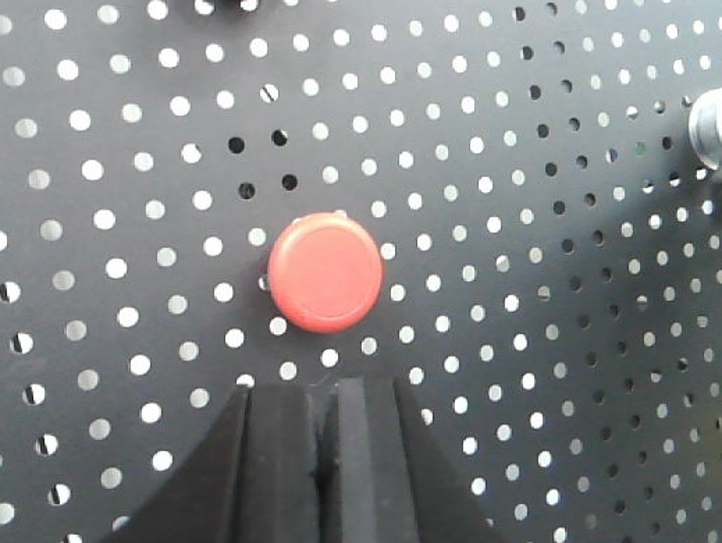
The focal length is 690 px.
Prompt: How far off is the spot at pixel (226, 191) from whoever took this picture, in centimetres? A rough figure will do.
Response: 23 centimetres

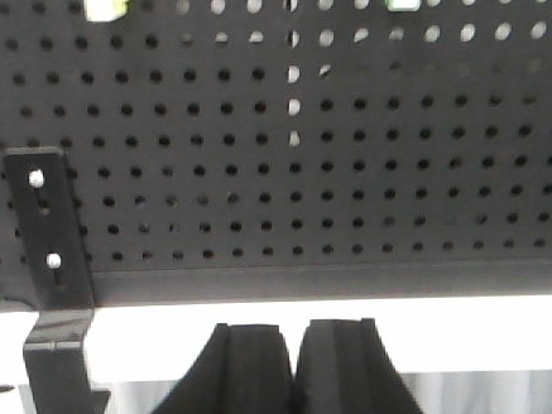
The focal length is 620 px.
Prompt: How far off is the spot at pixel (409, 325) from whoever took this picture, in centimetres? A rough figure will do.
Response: 33 centimetres

